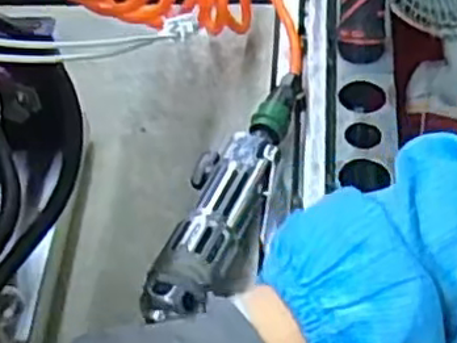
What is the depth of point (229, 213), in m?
0.511
